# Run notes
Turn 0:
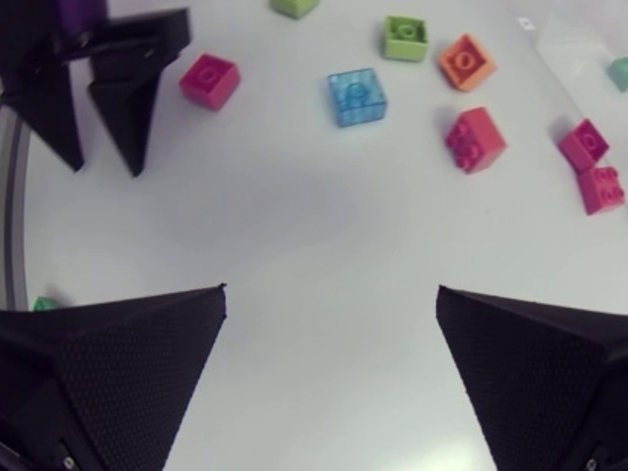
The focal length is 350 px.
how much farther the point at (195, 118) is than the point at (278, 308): 3.5 centimetres
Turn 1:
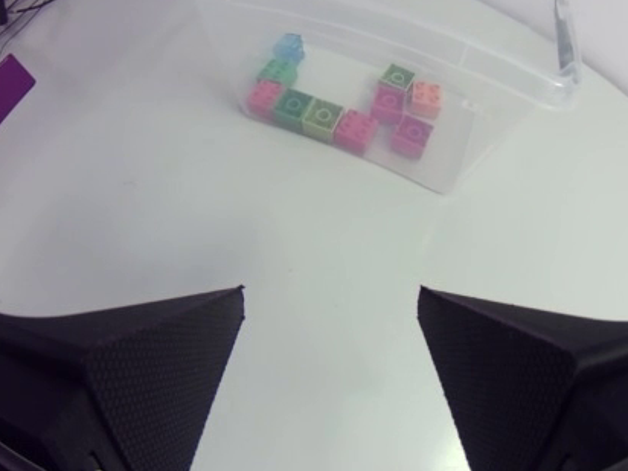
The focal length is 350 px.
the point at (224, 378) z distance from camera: 25.2 centimetres
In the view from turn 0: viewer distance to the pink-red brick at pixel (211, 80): 21.7 centimetres
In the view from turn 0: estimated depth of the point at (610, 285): 18.7 centimetres
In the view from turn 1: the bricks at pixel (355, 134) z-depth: 29.0 centimetres
